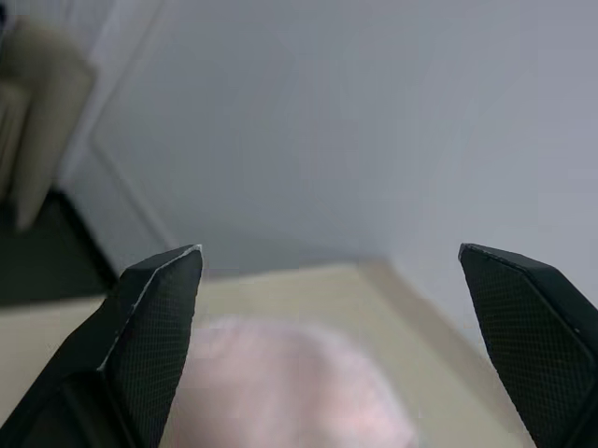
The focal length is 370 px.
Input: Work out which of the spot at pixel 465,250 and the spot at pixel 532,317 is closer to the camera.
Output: the spot at pixel 532,317
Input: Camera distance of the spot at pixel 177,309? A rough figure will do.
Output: 8 centimeters
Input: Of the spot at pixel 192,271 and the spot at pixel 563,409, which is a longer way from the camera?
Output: the spot at pixel 192,271
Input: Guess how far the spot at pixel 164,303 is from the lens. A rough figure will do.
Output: 7 centimeters
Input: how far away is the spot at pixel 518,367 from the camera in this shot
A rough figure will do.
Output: 8 centimeters
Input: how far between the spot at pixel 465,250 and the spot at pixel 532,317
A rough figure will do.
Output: 3 centimeters
